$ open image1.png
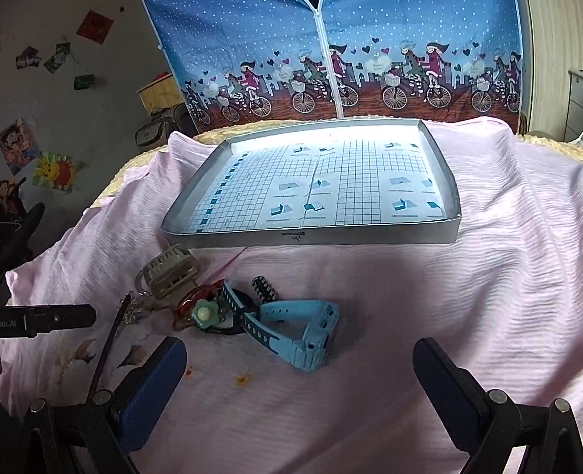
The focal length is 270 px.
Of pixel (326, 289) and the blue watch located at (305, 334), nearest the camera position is the blue watch located at (305, 334).
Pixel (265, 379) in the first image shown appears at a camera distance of 17 cm.
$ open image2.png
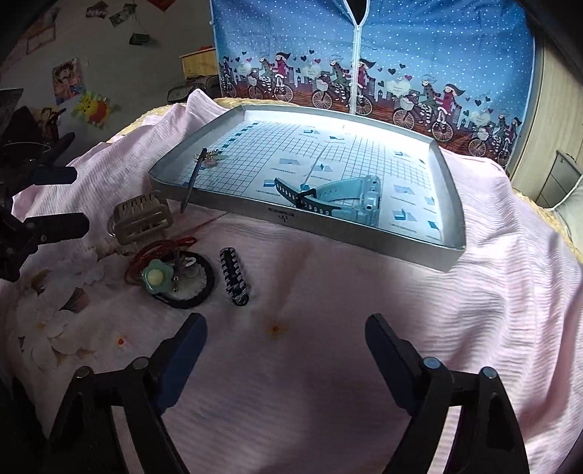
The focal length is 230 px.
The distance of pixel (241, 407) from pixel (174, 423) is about 4 cm.
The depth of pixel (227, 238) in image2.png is 20 cm.
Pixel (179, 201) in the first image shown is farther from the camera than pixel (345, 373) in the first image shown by 20 cm.
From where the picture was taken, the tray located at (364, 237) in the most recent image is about 18 cm away.
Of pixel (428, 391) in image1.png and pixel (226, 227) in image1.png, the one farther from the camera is pixel (226, 227) in image1.png.
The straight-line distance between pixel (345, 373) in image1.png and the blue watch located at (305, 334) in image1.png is 4 cm.
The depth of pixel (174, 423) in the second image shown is 8 cm.
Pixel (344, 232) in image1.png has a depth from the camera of 25 cm.
